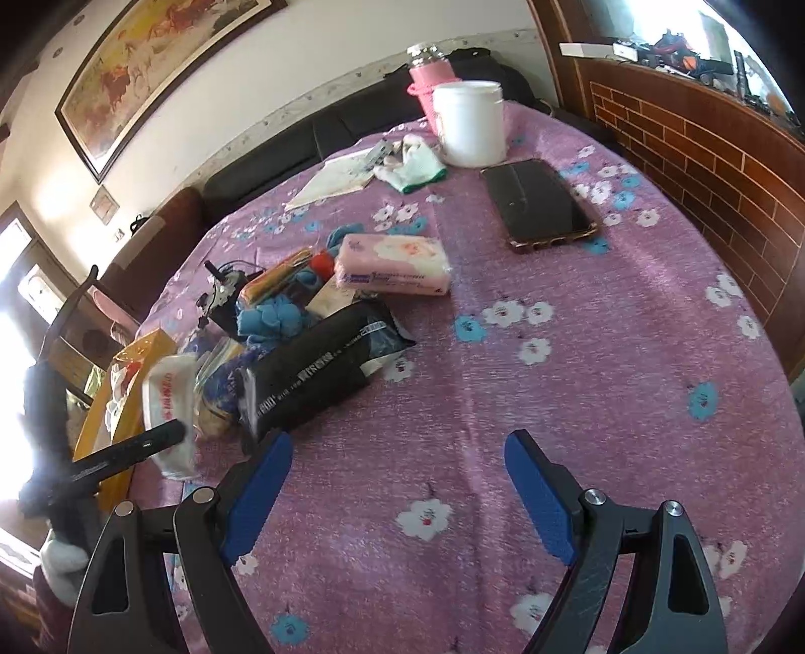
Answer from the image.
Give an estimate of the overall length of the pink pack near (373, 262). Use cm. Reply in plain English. I'd guess 8.1 centimetres.
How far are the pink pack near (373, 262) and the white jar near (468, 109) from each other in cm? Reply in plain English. My estimate is 23.3 centimetres.
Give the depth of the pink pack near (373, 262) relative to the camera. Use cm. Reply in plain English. Roughly 21.0 centimetres from the viewpoint.
